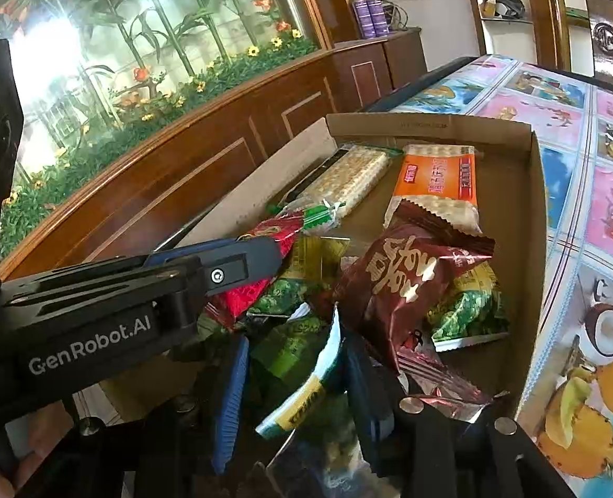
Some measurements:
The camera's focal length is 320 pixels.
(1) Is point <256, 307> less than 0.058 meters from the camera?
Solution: no
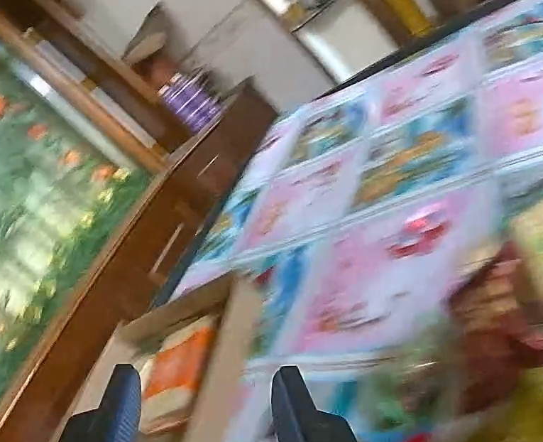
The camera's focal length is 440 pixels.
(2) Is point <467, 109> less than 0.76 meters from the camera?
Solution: yes
